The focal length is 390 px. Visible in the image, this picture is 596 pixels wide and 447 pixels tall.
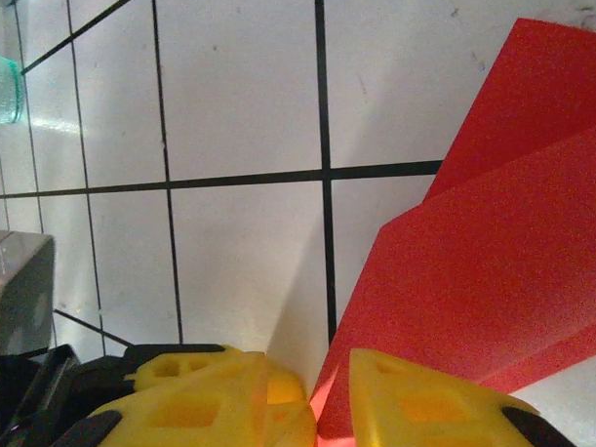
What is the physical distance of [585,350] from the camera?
90 mm

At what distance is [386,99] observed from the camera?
118 mm

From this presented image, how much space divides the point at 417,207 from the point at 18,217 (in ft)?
1.313

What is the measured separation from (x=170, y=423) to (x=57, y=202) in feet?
0.946

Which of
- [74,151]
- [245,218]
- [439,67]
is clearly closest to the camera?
[439,67]

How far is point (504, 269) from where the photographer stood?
3.69 inches

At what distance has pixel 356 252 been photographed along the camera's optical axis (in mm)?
131

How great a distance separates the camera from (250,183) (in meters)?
0.160

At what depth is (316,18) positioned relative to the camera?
0.429 feet

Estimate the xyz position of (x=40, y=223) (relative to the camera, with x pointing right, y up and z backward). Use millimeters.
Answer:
(-222, 0, -329)

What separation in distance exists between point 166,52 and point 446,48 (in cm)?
13.8

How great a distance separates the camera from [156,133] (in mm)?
200

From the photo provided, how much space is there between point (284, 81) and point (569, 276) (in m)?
0.109

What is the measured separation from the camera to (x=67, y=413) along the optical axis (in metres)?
0.125

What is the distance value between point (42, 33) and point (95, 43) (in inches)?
3.43

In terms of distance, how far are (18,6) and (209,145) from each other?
26.4 centimetres

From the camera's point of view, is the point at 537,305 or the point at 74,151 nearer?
the point at 537,305

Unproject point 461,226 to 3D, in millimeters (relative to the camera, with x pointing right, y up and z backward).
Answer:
(43, -1, -101)

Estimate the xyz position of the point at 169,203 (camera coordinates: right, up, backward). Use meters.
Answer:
(-0.067, 0.010, -0.201)

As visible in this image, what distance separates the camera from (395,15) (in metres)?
0.113

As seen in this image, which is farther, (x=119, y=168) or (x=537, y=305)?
(x=119, y=168)

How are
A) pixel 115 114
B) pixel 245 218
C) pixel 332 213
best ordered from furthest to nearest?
pixel 115 114 → pixel 245 218 → pixel 332 213
